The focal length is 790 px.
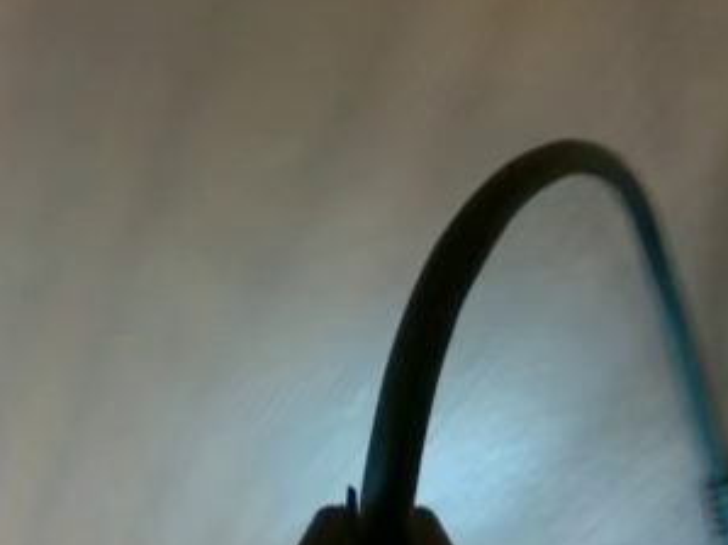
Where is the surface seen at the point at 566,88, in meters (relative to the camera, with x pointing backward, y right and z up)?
(-0.188, 0.049, 0.044)

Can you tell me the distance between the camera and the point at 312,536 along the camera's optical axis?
8.3 centimetres

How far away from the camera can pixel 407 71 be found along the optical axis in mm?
215

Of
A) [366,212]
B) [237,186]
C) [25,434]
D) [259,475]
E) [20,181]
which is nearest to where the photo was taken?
[366,212]

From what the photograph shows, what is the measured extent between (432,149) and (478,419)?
0.078 meters

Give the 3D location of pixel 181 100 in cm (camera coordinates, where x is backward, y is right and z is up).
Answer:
(-27.4, -6.3, 6.0)

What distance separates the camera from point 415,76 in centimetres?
21.4

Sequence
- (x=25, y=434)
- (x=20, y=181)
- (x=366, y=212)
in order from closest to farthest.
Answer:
(x=366, y=212)
(x=20, y=181)
(x=25, y=434)

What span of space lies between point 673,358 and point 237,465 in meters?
0.175

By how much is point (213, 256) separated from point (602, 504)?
154 millimetres

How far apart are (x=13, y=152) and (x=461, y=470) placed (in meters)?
0.244

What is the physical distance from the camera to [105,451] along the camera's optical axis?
0.359m

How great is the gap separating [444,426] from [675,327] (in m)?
0.078

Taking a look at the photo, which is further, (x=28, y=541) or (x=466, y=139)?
(x=28, y=541)

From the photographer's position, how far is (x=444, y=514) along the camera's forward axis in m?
0.243

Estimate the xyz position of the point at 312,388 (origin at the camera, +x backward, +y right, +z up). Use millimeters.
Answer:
(-266, -17, -39)

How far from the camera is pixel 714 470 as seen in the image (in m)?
0.187

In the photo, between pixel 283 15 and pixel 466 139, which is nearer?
pixel 466 139

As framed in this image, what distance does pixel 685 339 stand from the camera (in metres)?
0.185

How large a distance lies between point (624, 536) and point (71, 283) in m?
0.247

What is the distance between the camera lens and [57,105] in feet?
1.054

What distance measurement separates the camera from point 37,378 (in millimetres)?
382

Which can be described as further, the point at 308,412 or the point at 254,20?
the point at 308,412
